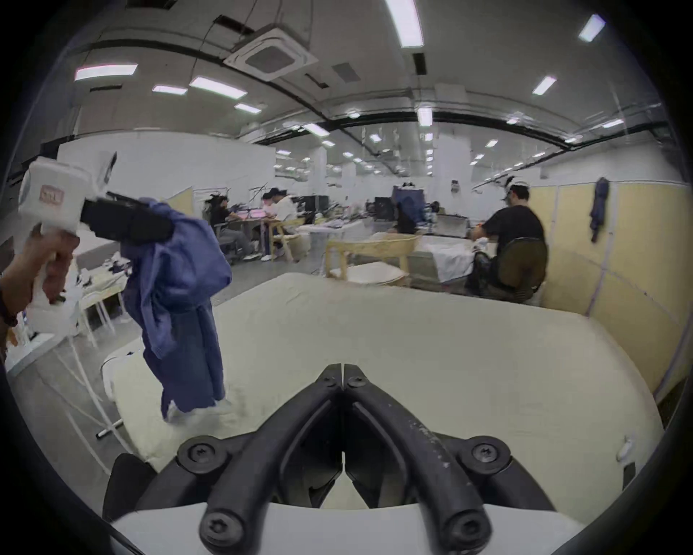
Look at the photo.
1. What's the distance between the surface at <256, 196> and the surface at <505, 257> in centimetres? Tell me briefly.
Straight line: 554 centimeters.
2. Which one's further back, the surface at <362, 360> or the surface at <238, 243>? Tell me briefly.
That would be the surface at <238, 243>.
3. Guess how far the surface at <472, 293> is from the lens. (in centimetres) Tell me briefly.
173 centimeters from the camera.
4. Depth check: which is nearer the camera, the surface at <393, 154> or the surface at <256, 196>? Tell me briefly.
Pretty sure it's the surface at <256, 196>.
